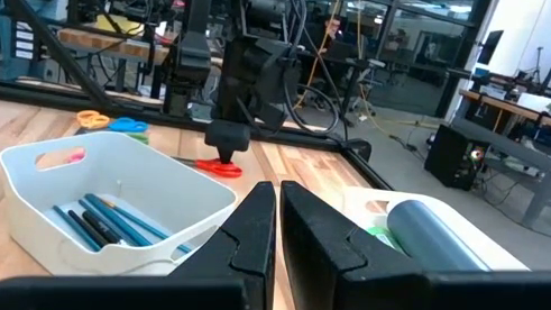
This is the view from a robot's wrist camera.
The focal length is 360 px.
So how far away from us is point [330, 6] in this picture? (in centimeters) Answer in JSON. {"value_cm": 361.6}
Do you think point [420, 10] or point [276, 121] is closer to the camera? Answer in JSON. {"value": "point [276, 121]"}
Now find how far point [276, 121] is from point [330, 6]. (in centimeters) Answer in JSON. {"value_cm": 341.5}
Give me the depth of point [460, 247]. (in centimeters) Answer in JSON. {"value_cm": 34.3}
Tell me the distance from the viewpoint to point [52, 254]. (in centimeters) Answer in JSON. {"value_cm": 29.2}
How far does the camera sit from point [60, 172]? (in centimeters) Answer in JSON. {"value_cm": 38.2}
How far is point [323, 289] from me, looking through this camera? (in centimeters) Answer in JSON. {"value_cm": 6.9}
